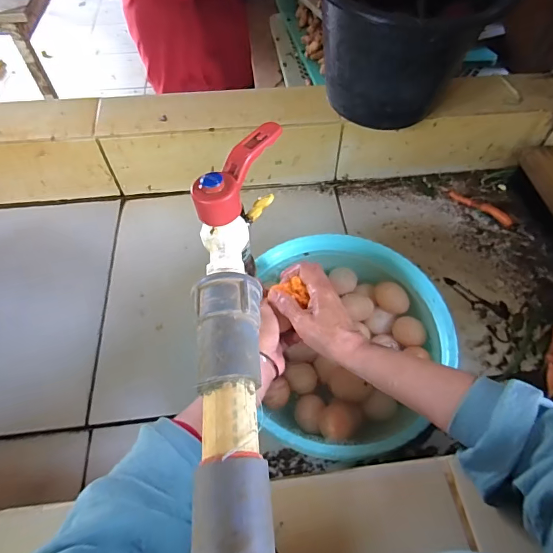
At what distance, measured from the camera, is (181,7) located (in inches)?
39.55

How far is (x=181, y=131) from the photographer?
62.4 cm

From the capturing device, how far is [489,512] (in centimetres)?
34.7

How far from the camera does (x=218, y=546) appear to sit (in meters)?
0.16

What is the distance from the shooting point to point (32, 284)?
679 millimetres

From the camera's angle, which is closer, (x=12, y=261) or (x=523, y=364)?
(x=523, y=364)

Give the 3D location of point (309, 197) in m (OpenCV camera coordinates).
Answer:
(0.061, -0.146, 0.729)

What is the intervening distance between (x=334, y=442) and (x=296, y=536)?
0.373 ft

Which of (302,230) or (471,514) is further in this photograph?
(302,230)

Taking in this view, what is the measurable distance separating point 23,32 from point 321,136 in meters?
1.21

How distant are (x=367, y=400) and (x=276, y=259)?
0.21 m

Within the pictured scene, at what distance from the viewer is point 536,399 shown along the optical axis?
13.42 inches

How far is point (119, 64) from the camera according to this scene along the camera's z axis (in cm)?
221.5

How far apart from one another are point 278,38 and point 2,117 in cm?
61.4

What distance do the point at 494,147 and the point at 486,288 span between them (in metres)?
0.27

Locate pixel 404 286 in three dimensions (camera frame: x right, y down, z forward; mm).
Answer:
(178, 14, 549)

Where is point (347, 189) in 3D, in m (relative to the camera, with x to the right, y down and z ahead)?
(0.135, -0.166, 0.741)

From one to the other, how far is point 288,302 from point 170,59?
98.7 cm

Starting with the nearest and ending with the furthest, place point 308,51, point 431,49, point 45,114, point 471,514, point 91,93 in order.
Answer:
point 471,514 < point 431,49 < point 45,114 < point 308,51 < point 91,93

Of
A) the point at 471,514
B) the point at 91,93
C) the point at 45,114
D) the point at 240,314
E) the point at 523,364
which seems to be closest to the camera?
the point at 240,314

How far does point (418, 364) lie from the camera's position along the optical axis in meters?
0.39

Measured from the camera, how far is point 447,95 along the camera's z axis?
60.9cm
